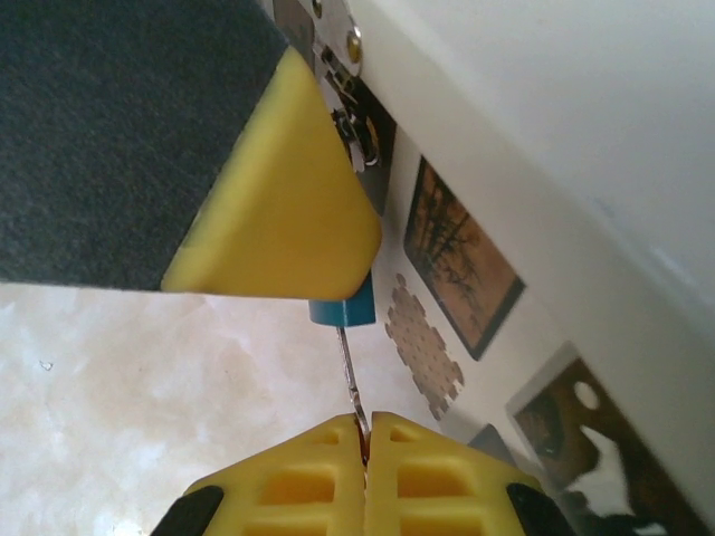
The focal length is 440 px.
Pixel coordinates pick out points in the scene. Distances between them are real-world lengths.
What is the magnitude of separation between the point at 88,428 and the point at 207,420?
0.170 feet

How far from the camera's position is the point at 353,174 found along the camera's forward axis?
70mm

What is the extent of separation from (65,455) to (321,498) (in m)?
0.15

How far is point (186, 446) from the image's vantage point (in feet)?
0.54

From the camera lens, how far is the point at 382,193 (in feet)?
0.30

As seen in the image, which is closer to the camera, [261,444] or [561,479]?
[561,479]

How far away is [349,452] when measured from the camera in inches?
2.89

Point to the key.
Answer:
(350, 374)

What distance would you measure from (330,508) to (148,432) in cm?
14.0

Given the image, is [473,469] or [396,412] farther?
[396,412]

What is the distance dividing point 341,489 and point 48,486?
165 mm

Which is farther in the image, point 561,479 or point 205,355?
point 205,355

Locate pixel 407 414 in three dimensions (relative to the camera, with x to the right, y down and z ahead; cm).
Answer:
(1.8, 5.1, 15.6)

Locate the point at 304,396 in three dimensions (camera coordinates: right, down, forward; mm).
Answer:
(-20, 47, 166)

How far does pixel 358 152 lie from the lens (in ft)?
0.31

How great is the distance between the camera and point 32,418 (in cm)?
18.2

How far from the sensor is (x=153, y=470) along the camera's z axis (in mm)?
164

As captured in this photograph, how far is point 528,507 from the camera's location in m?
0.06
